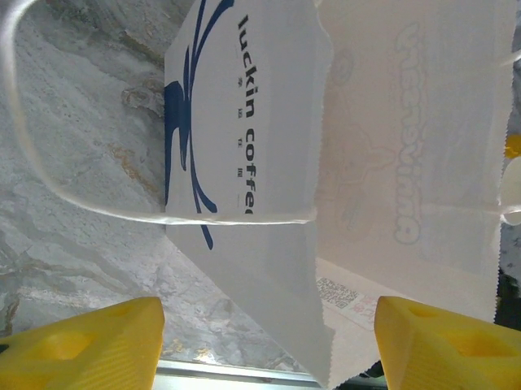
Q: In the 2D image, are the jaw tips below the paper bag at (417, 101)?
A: Yes
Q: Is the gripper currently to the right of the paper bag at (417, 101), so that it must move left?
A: No
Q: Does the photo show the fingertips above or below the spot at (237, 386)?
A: Above
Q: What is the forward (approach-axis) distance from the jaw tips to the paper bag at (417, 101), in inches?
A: 6.5 in
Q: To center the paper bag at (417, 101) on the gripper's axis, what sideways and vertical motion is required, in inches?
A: Right 4.1 in; up 1.4 in
